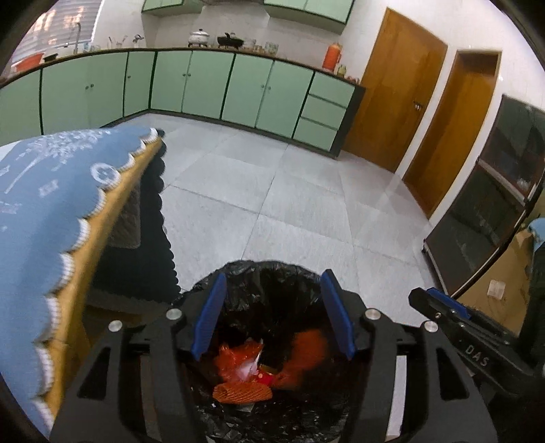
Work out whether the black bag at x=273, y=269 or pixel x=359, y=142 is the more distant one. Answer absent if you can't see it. pixel x=359, y=142
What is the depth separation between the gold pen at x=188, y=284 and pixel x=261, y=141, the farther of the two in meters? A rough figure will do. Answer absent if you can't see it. absent
